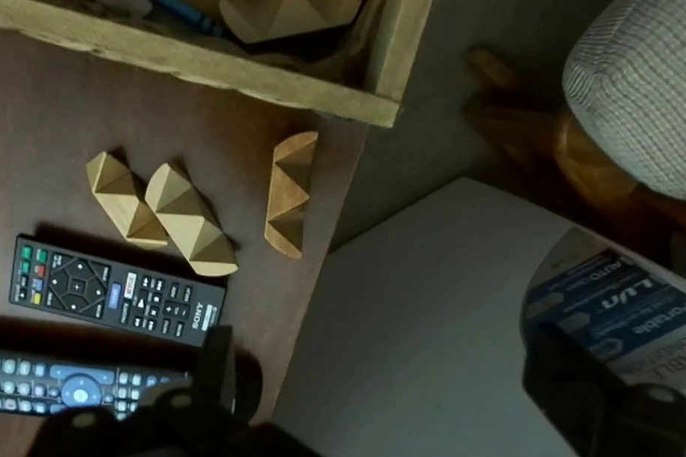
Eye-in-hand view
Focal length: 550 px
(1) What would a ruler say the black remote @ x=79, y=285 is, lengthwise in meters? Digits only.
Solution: 0.129
